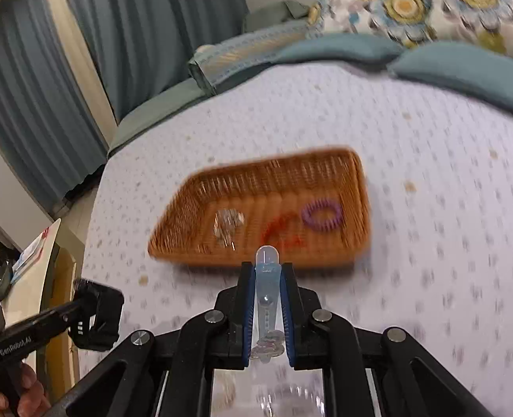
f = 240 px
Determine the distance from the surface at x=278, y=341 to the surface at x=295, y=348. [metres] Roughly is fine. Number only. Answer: 0.06
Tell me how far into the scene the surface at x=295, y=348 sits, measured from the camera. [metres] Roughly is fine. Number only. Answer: 0.07
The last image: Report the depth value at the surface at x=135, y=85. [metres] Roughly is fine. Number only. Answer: 1.85
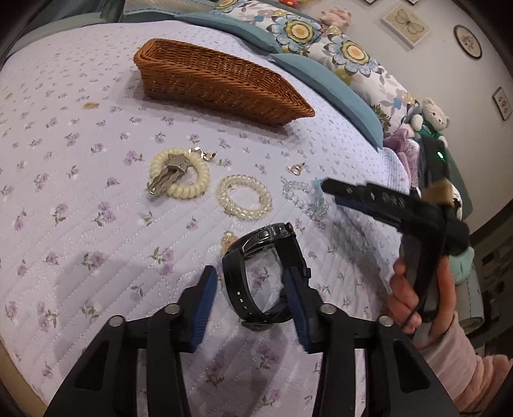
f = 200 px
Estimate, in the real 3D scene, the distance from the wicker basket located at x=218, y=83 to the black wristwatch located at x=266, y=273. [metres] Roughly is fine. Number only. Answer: 0.21
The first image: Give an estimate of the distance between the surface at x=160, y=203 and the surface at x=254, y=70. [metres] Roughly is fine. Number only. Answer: 0.92
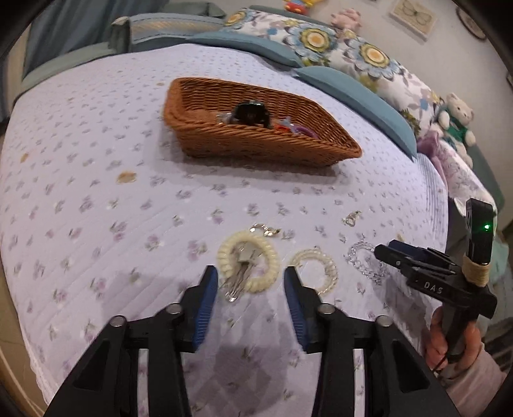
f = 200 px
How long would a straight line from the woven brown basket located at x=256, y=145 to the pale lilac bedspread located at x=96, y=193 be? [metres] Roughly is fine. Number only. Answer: 0.19
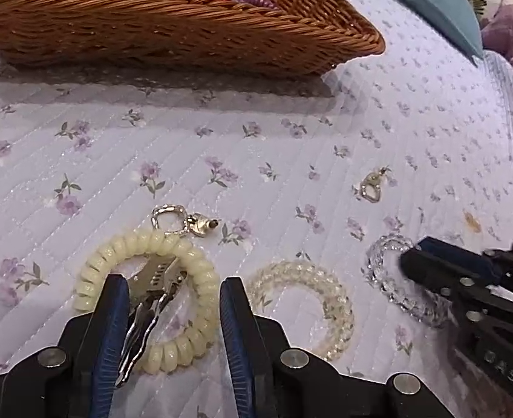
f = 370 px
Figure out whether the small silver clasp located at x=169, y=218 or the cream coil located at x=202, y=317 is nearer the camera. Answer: cream coil
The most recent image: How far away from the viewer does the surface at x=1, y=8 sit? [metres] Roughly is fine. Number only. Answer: 0.11
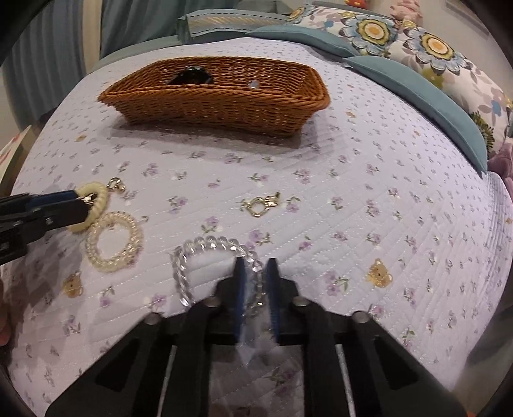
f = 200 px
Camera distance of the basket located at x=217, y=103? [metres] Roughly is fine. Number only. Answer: 0.17
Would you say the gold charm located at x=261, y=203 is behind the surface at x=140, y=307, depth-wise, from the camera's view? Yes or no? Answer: yes
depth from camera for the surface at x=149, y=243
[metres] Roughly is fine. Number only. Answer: 0.12
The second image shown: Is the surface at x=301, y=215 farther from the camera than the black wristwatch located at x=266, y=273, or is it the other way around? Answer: surface at x=301, y=215
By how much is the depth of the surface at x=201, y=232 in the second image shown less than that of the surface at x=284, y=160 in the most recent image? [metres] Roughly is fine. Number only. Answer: 0.05
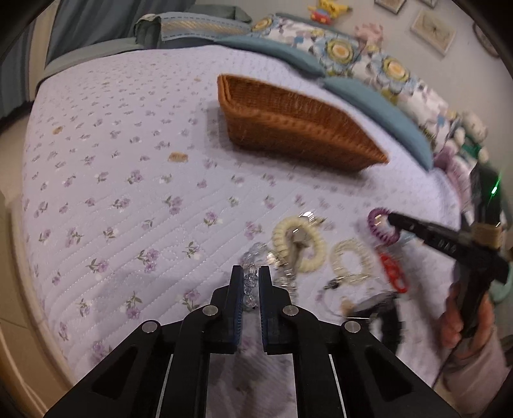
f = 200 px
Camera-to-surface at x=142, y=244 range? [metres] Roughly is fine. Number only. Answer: 0.13
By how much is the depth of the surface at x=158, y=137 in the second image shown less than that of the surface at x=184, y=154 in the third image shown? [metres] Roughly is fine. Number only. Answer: 0.05
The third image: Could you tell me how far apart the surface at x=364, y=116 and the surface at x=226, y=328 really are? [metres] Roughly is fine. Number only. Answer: 0.87
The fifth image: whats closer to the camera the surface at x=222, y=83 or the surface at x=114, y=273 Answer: surface at x=114, y=273
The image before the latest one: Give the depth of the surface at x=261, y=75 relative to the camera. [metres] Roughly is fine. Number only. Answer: 0.27
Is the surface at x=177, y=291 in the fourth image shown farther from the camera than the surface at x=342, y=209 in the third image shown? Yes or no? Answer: no
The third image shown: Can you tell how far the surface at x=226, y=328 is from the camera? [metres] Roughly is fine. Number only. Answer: 0.13
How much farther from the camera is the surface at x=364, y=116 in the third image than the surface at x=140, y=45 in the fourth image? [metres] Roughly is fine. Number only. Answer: 0.46
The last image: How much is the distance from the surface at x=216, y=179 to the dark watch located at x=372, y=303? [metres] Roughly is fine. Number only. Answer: 0.19
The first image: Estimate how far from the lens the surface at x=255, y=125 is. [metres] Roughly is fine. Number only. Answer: 0.63
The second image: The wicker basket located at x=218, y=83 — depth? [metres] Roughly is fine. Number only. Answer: 0.19
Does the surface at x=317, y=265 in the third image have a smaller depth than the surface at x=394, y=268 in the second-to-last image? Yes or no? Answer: no
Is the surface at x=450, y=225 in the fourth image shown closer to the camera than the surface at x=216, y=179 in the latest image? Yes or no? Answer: no
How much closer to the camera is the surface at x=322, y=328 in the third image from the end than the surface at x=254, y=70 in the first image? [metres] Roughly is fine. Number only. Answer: 0.93
